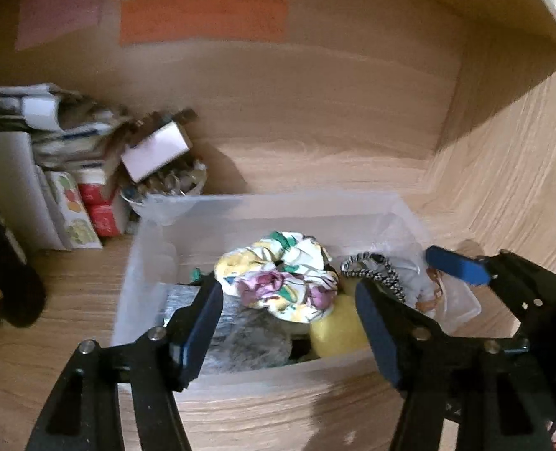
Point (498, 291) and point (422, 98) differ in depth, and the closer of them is point (498, 291).
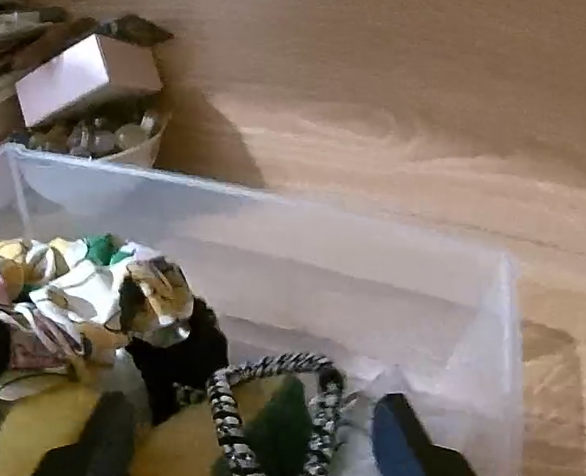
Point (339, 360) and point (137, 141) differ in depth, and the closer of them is point (339, 360).
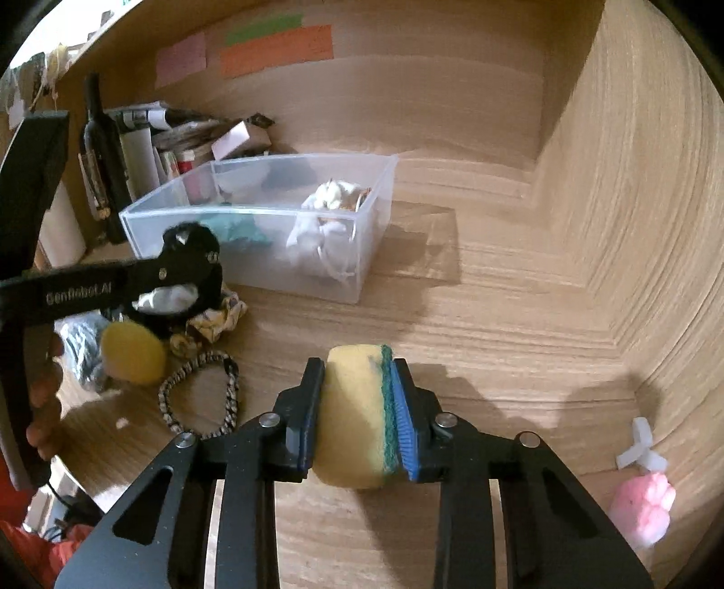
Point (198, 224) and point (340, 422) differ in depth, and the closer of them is point (340, 422).
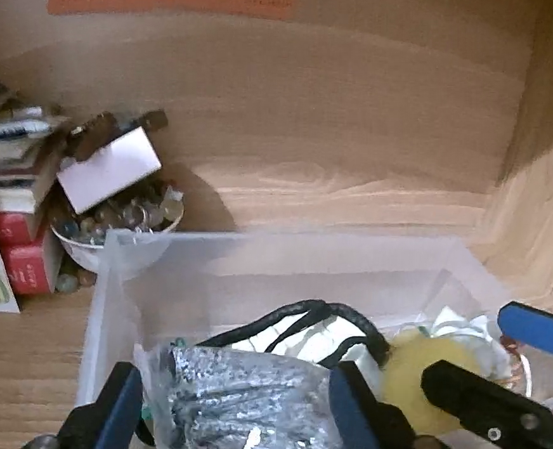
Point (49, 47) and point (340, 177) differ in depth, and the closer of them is point (49, 47).
